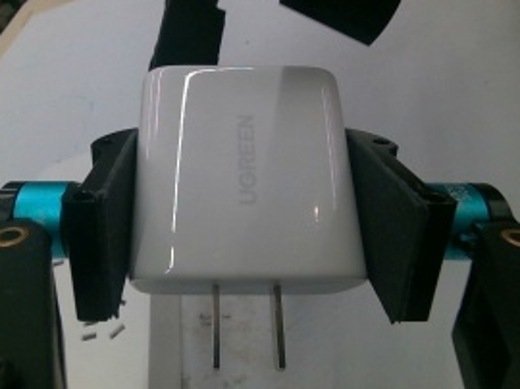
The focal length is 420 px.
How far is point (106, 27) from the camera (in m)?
0.443
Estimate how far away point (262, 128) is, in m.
0.085
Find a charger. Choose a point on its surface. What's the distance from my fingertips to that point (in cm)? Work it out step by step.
Where the fingertips would meet: pixel (238, 185), depth ≈ 11.4 cm
Charger: pixel (245, 230), depth ≈ 7.6 cm
Forward = object depth - fingertip depth = 7.6 - 11.4 = -3.8 cm
Right of the fingertips ≈ -0.2 cm
Down from the fingertips ≈ 0.6 cm
Distance = √(forward² + right² + down²) = √((-3.8)² + (-0.2)² + 0.6²) = 3.9 cm
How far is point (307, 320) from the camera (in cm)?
17.8
